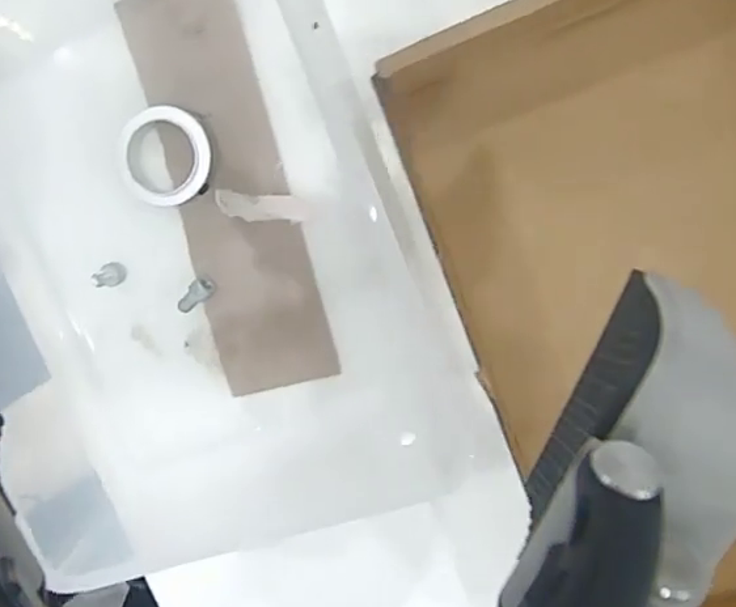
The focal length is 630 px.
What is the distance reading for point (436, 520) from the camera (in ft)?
1.176

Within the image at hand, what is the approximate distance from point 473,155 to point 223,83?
127 mm

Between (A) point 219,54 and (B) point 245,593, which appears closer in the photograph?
(A) point 219,54

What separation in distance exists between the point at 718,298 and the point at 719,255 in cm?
2.1

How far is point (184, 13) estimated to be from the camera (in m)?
0.296

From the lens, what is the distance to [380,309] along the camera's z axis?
0.332 m

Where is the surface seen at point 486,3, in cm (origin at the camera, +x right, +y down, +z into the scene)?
(5.7, -13.9, 29.5)

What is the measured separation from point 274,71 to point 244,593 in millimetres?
294

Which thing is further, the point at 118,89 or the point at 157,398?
the point at 157,398

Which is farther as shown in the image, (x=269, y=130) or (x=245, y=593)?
(x=245, y=593)

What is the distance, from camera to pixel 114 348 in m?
0.334

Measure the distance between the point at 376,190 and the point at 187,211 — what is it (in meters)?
0.097

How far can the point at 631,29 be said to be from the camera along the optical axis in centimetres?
29.4

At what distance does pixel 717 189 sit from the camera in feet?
1.025

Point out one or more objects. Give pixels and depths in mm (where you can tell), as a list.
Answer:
- brown card (189, 35): 299 mm
- white ring (166, 156)
- clear bin (20, 8)

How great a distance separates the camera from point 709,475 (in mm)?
89

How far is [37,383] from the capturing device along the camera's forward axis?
33.7cm

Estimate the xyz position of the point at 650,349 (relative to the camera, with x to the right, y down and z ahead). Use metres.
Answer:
(0.040, 0.006, 0.097)
